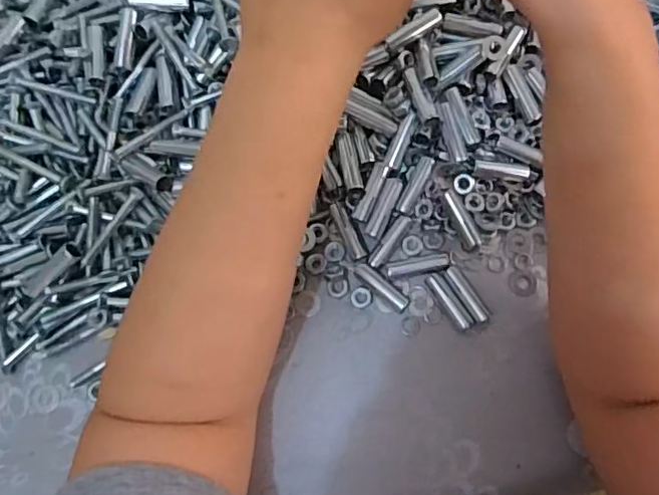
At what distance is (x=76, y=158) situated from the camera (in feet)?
1.25

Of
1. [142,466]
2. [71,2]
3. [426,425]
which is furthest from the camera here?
[71,2]

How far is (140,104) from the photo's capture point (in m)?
0.38

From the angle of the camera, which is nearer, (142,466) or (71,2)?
(142,466)

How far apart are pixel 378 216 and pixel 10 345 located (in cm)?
23.9

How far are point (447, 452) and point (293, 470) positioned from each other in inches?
3.57

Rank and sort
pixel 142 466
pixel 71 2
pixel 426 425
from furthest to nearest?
pixel 71 2 → pixel 426 425 → pixel 142 466

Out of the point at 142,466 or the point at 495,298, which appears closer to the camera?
the point at 142,466

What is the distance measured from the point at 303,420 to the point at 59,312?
0.16m

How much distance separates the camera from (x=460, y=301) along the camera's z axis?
1.115ft

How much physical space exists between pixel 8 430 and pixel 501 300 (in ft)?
1.01

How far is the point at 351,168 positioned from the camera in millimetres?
353

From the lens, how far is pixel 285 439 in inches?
13.34

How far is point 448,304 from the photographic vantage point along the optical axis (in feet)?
1.12

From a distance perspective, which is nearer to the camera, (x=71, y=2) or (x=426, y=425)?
(x=426, y=425)

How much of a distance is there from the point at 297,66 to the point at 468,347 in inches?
8.08

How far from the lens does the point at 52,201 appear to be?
37.4cm

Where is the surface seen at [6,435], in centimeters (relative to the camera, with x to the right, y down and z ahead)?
(-18.9, 11.1, 35.8)

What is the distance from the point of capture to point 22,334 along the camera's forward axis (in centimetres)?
36.7

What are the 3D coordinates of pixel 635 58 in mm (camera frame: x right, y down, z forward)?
(113, -70, 194)

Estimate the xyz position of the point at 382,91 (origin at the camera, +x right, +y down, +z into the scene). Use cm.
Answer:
(3.7, -10.2, 36.3)

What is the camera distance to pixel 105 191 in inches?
14.56

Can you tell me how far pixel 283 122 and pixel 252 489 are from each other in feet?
0.71
